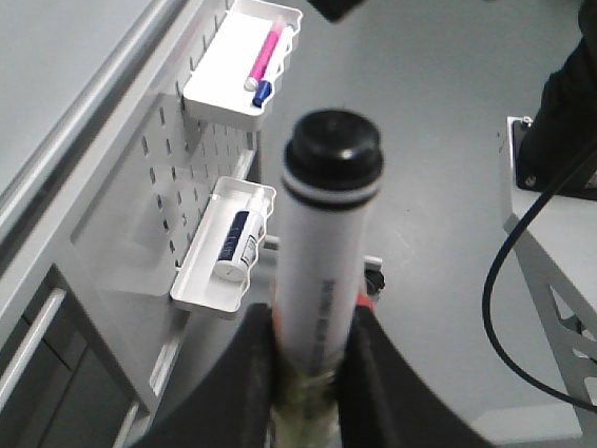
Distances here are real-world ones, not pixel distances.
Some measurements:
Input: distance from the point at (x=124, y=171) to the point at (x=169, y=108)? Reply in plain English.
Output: 9.5 centimetres
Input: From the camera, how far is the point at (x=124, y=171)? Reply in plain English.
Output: I'd estimate 43.6 centimetres.
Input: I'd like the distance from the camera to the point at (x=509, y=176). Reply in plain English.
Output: Roughly 42.6 centimetres from the viewpoint.
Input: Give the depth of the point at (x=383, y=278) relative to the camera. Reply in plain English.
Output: 124.3 centimetres or so.
